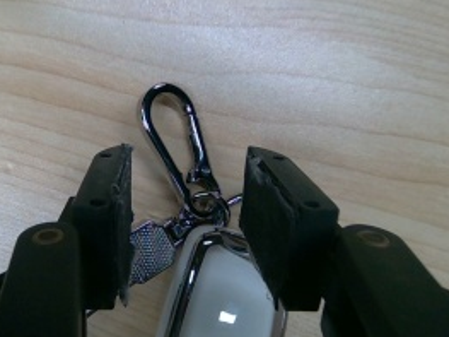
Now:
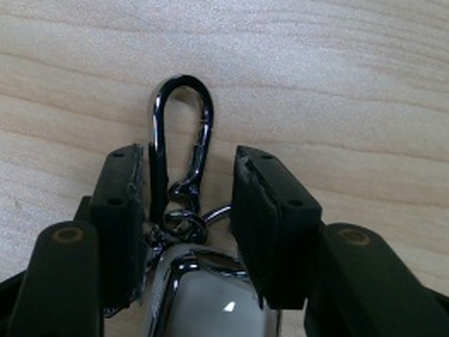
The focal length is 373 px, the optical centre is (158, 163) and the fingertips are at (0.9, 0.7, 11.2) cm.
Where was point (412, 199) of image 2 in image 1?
[416, 177]
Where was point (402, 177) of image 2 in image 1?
[406, 157]
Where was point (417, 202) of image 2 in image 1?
[420, 181]
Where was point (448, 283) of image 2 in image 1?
out of view
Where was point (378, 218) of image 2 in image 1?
[385, 193]
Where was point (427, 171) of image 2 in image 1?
[430, 153]
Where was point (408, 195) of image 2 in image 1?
[413, 174]
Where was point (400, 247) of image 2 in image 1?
[404, 222]
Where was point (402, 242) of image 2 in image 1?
[406, 216]
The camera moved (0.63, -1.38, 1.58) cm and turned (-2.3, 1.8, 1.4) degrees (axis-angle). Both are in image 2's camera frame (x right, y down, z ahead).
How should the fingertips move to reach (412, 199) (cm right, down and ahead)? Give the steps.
Same point in image 1: (416, 177)
Lens distortion: small
With the camera's turn undone = (416, 177) rotated by (2.3, -1.8, -1.4) degrees = (399, 156)
Disparity in y = 156 - 199 = -43 px
Pixels from centre = 156 - 163 = -7 px
Depth = (focal length × move down - pixels from centre × move ahead) / disparity = (373 × (-1.38) - (-7) × 1.58) / (-43) = (-514.74 - (-11.06)) / (-43) = -503.68 / (-43) = 11.7 cm
Right of the camera = (x - centre x) × depth / focal length = (412 - 158) × 11.7 / 373 = 8.0 cm
Down from the camera = (y - centre y) × depth / focal length = (199 - 163) × 11.7 / 373 = 1.1 cm
From the fingertips = (right, down, depth) - fingertips = (8.0, 1.1, 11.7) - (0.9, 0.7, 11.2) = (7.1, 0.4, 0.5) cm
Would closing now pinch that exact spot? no
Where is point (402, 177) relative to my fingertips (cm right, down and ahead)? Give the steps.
Same point in image 1: (406, 157)
Lens distortion: small
With the camera's turn undone = (406, 157) rotated by (2.3, -1.8, -1.4) degrees = (389, 136)
Disparity in y = 136 - 177 = -41 px
Pixels from centre = 136 - 163 = -27 px
Depth = (focal length × move down - pixels from centre × move ahead) / disparity = (373 × (-1.38) - (-27) × 1.58) / (-41) = (-514.74 - (-42.66)) / (-41) = -472.08 / (-41) = 11.5 cm
Right of the camera = (x - centre x) × depth / focal length = (402 - 158) × 11.5 / 373 = 7.5 cm
Down from the camera = (y - centre y) × depth / focal length = (177 - 163) × 11.5 / 373 = 0.4 cm
From the fingertips = (right, down, depth) - fingertips = (7.5, 0.4, 11.5) - (0.9, 0.7, 11.2) = (6.6, -0.3, 0.3) cm
Would closing now pinch that exact spot? no
